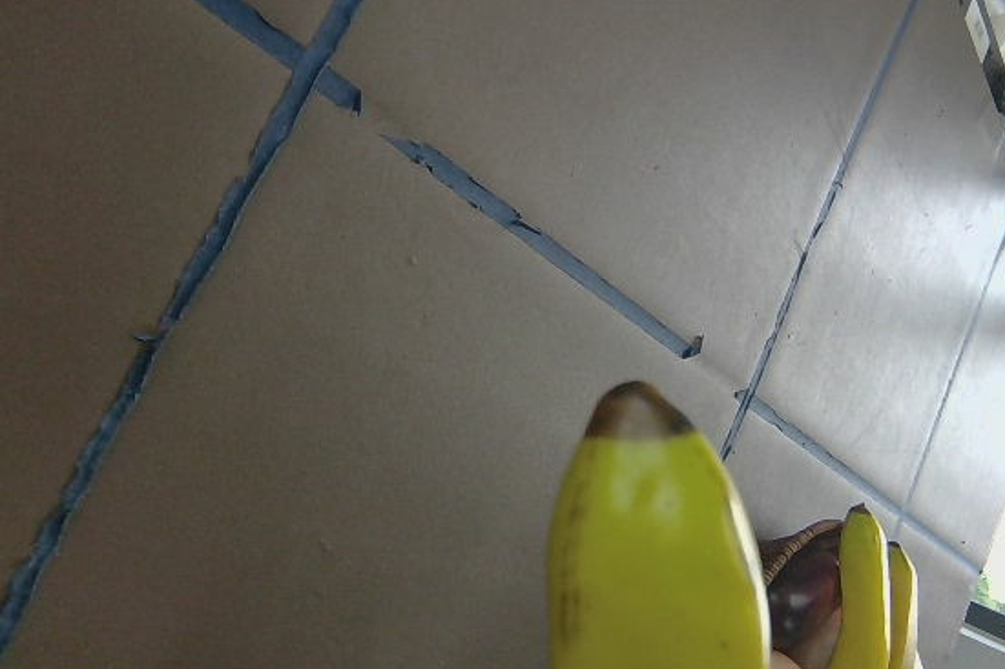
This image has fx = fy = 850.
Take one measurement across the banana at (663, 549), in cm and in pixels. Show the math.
True span ≈ 5.2 cm
Edge pixels: (549, 549), (756, 549)
Span in pixels = 756 − 549 = 207 px
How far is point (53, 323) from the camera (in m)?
0.27
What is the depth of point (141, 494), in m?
0.30
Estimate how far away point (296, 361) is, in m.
0.33
